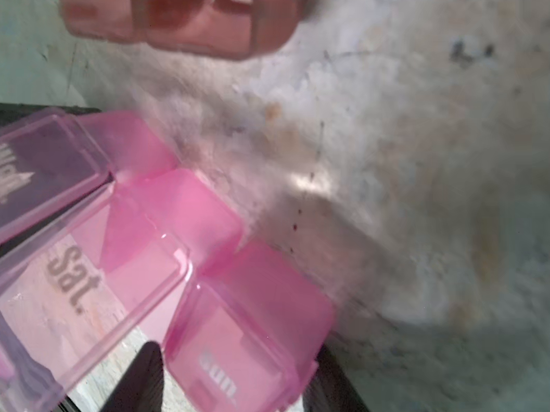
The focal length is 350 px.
gripper tip distance to the pink pillbox @ x=165, y=231 (centimetres): 3.7
